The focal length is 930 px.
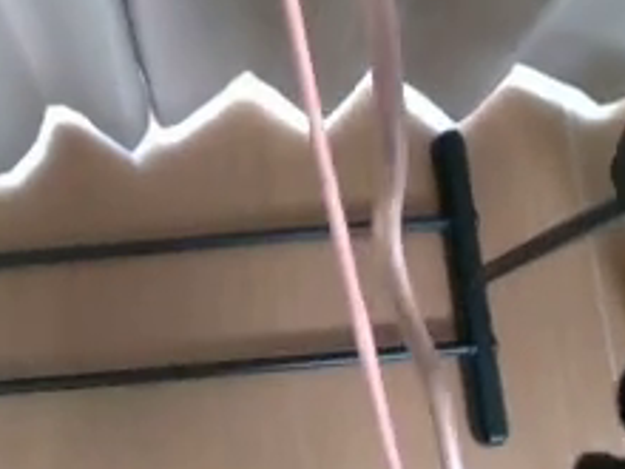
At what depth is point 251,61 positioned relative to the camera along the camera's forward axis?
109.8cm

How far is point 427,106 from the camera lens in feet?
4.187

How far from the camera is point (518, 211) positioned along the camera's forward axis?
4.191ft

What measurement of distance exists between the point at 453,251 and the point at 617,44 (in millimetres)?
321

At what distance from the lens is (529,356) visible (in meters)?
1.236

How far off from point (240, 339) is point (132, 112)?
337 millimetres

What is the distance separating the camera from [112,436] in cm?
116.1

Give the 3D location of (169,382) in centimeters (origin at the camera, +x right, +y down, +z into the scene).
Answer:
(-18.2, 18.5, 118.3)

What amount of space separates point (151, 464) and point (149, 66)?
51.1 centimetres

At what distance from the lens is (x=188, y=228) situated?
1.227 metres

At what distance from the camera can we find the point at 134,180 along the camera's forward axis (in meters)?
1.235

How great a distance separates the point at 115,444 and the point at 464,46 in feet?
2.083

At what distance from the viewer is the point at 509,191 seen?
1.283 meters

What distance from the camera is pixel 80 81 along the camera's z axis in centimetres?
99.2

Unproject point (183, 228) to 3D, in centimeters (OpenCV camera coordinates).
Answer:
(-17.1, -0.9, 122.7)

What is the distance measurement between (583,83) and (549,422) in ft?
1.437

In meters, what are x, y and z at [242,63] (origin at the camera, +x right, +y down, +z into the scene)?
(-0.083, -0.202, 1.096)
